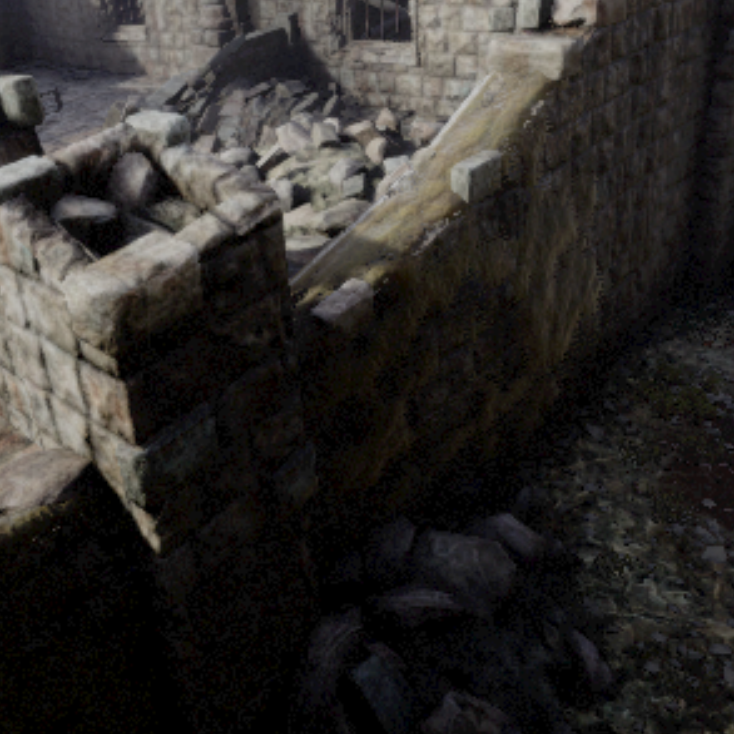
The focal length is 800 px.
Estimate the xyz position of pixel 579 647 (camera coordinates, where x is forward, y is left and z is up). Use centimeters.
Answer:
(741, -168, -222)

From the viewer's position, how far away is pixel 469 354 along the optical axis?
814 centimetres

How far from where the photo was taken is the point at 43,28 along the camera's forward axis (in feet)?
69.5

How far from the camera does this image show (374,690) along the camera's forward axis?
21.9ft

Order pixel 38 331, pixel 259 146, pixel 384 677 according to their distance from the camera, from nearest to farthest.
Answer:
pixel 38 331, pixel 384 677, pixel 259 146

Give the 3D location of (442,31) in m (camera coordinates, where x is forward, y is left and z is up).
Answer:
(13.25, -1.28, 5.74)

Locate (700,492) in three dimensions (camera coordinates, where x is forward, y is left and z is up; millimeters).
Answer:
(9202, -3353, -1187)

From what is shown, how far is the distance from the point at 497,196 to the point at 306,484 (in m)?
3.46

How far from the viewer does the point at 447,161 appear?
299 inches

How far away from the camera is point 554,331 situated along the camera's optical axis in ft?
30.7

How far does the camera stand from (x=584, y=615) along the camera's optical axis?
7943mm

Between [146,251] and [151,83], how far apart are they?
51.6 ft

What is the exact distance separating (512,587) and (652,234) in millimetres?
5577

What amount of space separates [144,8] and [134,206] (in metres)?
15.6

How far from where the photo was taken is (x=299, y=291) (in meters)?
6.72

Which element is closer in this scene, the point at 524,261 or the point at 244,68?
the point at 524,261

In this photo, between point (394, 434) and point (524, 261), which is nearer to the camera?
point (394, 434)

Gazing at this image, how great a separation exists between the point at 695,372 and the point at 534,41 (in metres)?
5.07

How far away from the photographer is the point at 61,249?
4.34 meters

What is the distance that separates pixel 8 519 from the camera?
4.66 metres

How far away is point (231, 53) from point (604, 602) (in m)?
11.0

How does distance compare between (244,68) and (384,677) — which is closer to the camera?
(384,677)

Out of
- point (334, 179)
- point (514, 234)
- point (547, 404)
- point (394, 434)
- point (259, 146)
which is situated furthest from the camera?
point (259, 146)
